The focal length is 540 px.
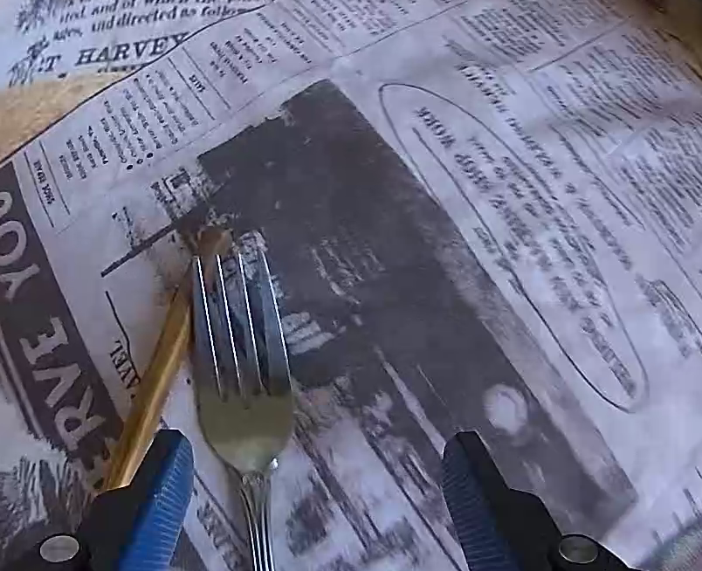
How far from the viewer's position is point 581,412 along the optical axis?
0.476 ft

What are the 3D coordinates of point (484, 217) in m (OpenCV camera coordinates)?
(0.042, -0.021, 0.165)

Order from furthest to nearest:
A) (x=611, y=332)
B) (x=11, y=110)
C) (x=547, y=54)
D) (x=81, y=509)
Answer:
(x=547, y=54) → (x=11, y=110) → (x=611, y=332) → (x=81, y=509)

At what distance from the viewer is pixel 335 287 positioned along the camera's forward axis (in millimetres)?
154

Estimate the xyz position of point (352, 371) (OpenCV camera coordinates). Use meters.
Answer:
(0.000, 0.023, 0.146)

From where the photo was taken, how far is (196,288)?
14.8cm

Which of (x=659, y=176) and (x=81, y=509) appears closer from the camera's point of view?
(x=81, y=509)

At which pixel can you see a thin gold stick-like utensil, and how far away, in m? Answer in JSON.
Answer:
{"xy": [154, 390], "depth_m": 0.137}

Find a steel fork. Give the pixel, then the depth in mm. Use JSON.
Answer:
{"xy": [255, 434], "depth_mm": 137}

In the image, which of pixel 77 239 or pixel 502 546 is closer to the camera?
pixel 502 546

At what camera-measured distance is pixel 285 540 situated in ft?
0.42

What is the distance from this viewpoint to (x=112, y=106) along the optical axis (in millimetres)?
177

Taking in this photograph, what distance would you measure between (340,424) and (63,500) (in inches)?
3.22

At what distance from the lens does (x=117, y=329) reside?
0.15 meters

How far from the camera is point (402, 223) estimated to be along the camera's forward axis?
16.2 centimetres

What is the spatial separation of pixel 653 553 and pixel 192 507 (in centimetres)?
13.6

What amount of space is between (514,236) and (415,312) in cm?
4.2

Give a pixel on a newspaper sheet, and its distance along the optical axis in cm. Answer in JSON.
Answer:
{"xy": [504, 189], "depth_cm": 16.9}

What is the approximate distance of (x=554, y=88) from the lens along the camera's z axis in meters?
0.19

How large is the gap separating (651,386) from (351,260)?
10.2 centimetres
